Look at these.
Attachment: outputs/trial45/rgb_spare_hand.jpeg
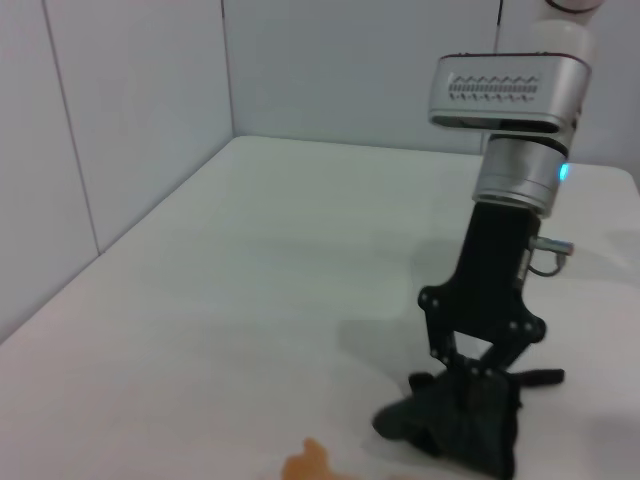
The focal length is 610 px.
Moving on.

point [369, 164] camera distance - 90.9 cm.
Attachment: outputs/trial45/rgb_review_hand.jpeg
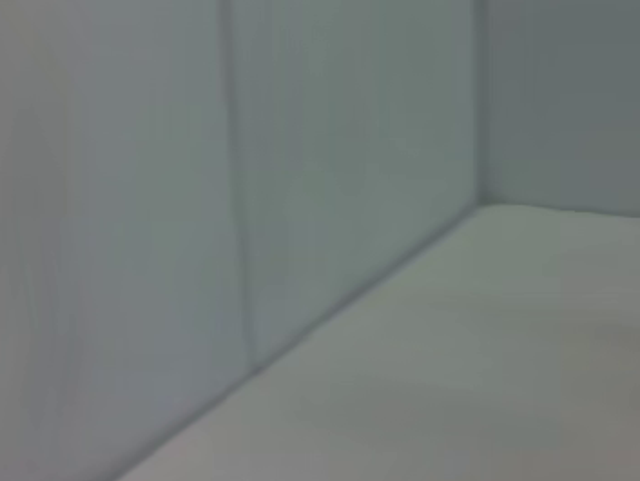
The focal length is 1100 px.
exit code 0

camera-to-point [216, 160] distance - 68.0 cm.
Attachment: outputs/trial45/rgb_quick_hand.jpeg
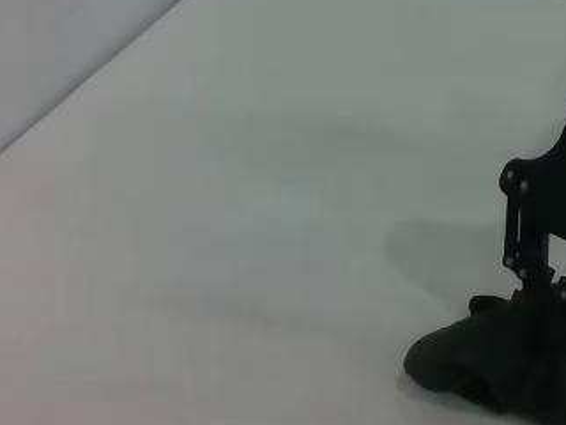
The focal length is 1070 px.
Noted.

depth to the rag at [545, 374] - 48.5 cm.
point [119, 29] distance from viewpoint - 84.0 cm.
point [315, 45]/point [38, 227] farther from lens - Point [315, 45].
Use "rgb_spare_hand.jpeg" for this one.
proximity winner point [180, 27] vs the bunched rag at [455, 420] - The bunched rag at [455, 420].
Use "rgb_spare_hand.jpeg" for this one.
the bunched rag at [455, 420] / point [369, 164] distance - 54.5 cm.
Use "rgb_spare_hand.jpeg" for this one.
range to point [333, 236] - 72.6 cm.
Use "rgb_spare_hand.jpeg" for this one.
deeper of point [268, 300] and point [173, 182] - Point [173, 182].
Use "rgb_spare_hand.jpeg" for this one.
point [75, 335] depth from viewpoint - 56.7 cm.
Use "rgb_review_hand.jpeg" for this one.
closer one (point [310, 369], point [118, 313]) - Point [118, 313].
